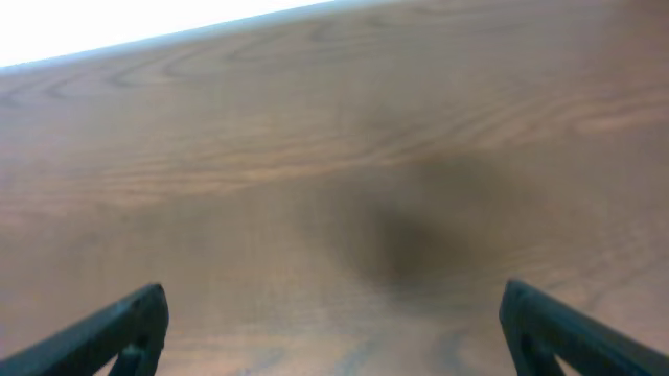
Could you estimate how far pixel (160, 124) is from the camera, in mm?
468 mm
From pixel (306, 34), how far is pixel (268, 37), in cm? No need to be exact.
6 cm
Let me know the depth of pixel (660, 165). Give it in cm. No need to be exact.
34 cm
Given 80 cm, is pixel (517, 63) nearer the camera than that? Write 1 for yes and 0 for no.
1
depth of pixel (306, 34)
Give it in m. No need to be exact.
0.52 m
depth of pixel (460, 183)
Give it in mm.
359 mm
